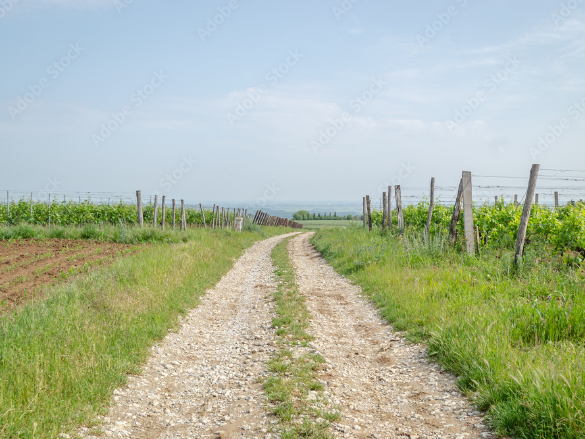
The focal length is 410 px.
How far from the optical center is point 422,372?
4.69 metres

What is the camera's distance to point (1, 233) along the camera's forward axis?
17.9 m

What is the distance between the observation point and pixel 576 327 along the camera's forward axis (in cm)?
461

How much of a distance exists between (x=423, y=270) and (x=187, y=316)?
4.96m

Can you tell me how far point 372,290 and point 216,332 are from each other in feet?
11.6

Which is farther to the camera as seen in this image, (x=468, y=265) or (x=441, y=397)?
(x=468, y=265)

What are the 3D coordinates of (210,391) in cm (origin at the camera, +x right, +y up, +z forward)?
(-87, -184, 439)

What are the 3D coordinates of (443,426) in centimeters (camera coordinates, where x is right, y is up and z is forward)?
(132, -181, 353)

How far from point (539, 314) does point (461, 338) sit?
38.3 inches

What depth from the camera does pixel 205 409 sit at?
397 centimetres

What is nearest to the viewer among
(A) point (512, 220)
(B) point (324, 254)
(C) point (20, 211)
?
(A) point (512, 220)

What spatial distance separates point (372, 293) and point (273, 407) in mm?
4976

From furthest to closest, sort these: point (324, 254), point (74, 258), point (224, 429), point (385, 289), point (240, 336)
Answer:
point (324, 254), point (74, 258), point (385, 289), point (240, 336), point (224, 429)

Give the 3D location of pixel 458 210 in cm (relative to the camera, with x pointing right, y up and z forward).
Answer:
(409, 21, 993)

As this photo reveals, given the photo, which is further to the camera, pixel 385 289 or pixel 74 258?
pixel 74 258

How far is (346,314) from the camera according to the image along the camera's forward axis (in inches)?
293

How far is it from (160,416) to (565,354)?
12.8ft

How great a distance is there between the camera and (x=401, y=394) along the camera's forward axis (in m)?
4.23

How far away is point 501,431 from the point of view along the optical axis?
326 cm

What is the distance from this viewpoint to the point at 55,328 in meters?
5.08

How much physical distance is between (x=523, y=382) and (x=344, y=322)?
3606mm

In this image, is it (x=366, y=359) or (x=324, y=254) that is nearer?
(x=366, y=359)

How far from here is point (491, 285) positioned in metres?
6.62
